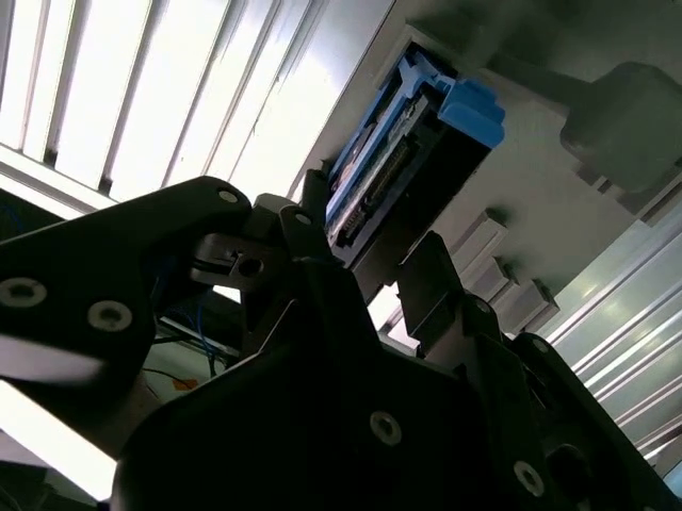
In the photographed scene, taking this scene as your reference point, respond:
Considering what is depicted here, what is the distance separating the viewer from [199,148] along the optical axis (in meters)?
0.281

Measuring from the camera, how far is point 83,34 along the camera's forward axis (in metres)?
0.250

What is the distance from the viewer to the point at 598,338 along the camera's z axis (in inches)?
13.25

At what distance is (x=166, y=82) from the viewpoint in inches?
10.28

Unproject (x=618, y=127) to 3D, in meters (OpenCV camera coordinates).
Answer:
(0.079, -0.036, 0.118)

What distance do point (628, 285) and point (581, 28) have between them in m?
0.188

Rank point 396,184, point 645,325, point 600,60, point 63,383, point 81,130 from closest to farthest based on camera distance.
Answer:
point 63,383, point 396,184, point 600,60, point 81,130, point 645,325

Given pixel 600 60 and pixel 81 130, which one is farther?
pixel 81 130

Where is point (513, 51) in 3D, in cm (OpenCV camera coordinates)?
(9.6, -11.2, 23.2)

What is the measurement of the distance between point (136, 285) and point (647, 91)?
0.441 feet

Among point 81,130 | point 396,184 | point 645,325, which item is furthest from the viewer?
point 645,325

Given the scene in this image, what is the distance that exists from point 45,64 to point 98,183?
0.261 ft

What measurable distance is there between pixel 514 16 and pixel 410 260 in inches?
6.64

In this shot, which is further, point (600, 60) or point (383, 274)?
point (600, 60)

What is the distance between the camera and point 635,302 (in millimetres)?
317

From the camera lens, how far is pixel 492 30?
0.228 m

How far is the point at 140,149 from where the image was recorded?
0.934 ft

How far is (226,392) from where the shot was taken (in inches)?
2.63

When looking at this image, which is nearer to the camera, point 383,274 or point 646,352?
point 383,274

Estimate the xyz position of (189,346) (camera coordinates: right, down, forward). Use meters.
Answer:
(-0.472, 0.292, 1.315)

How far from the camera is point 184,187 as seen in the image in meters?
0.103

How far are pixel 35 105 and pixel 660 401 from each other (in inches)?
21.30

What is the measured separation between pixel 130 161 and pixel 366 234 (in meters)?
0.227
